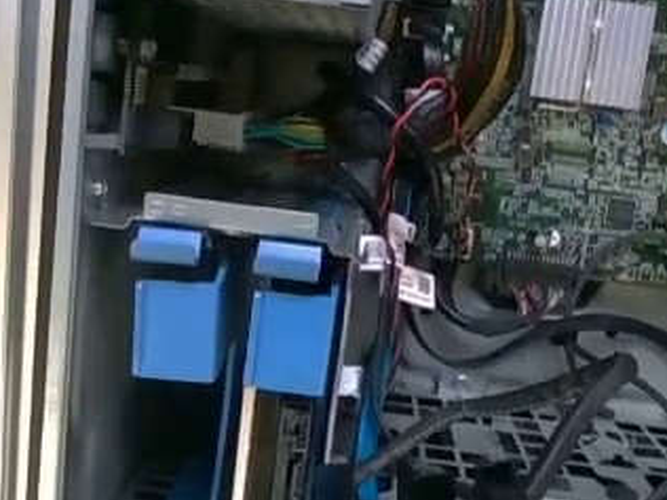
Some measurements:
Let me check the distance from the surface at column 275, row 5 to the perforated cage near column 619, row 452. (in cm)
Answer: 22.6 cm
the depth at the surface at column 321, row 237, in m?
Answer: 0.211 m
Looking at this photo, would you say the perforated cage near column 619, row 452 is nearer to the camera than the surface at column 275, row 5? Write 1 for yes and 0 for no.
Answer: 0
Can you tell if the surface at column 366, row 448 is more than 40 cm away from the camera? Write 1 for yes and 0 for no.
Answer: 0
